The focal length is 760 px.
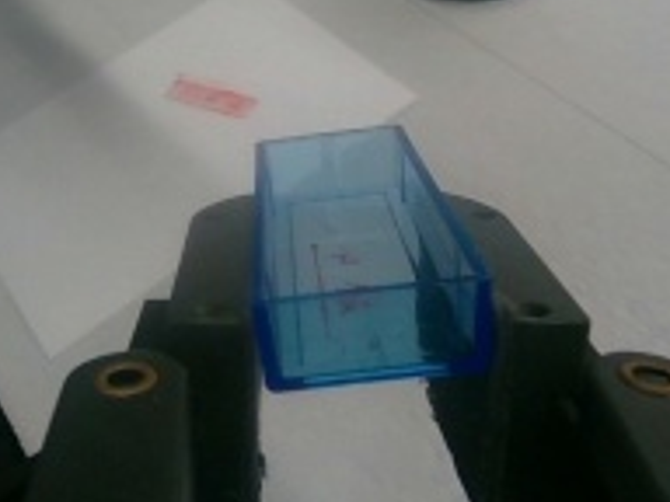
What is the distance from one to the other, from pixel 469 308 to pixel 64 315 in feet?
0.61

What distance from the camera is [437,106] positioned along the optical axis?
10.25 inches

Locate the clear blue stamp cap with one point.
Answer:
(368, 256)

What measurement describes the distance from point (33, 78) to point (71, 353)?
0.13m

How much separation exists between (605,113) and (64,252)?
0.18m

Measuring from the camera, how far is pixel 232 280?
0.281 ft

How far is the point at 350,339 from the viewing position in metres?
0.08

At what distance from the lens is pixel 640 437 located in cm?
6.5

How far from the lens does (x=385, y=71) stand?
0.895 feet

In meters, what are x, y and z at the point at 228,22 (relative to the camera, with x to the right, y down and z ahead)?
(-0.043, -0.092, 0.300)

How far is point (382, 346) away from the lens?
0.08 meters

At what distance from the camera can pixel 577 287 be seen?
0.714 ft

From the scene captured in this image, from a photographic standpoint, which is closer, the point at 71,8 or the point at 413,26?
the point at 413,26

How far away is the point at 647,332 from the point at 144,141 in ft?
0.57

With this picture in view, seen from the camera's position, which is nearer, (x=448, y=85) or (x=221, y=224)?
(x=221, y=224)

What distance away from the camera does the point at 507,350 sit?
0.08 m

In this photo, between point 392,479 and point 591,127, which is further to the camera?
point 591,127

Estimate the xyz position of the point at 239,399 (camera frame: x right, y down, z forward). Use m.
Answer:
(-0.010, 0.015, 0.077)
